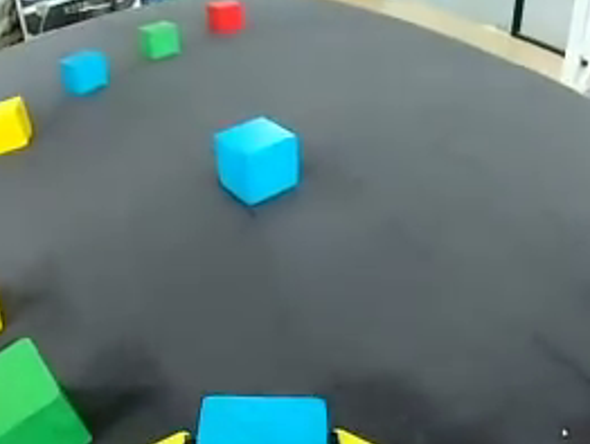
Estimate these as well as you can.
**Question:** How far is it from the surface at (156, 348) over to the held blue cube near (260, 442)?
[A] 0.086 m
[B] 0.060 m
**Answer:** A

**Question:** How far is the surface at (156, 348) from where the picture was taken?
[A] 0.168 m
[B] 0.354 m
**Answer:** A

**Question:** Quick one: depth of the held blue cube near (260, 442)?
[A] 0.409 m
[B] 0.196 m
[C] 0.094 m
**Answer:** C

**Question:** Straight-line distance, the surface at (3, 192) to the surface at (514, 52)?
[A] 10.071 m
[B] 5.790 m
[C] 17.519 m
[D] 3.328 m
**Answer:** D

